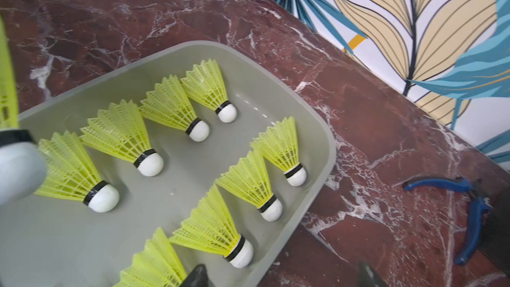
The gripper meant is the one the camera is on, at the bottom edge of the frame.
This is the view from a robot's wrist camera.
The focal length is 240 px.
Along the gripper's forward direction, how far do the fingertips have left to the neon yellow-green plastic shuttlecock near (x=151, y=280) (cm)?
It's 5.9 centimetres.
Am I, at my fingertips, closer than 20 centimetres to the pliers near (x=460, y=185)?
no
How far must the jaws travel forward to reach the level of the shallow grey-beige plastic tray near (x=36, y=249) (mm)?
That'd be 90 millimetres.
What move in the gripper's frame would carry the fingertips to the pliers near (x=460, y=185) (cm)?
In the end effector's own frame, reaching the pliers near (x=460, y=185) takes a move of 26.8 centimetres to the right, 12.6 centimetres down and 23.0 centimetres forward.
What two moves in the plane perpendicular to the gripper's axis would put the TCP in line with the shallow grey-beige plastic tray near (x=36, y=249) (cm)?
It's 23.0 centimetres to the left and 9.5 centimetres down.
